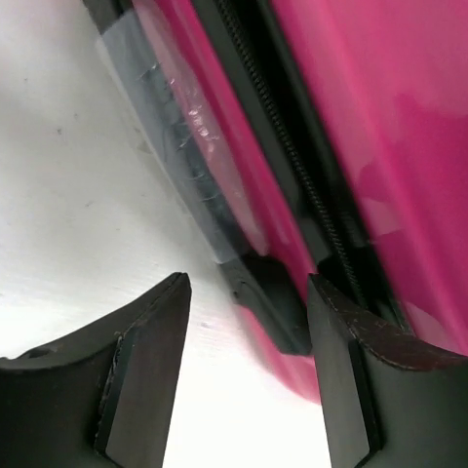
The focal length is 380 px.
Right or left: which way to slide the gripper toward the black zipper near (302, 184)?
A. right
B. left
A
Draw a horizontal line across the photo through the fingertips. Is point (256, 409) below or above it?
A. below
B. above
A
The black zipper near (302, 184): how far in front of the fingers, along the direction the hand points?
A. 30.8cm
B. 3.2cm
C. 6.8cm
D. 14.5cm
B
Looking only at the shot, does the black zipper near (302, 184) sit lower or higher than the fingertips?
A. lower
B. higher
B
